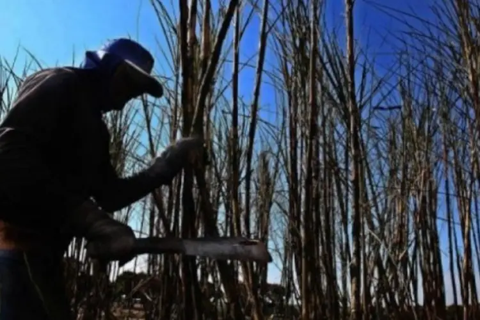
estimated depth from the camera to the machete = 3.39 meters
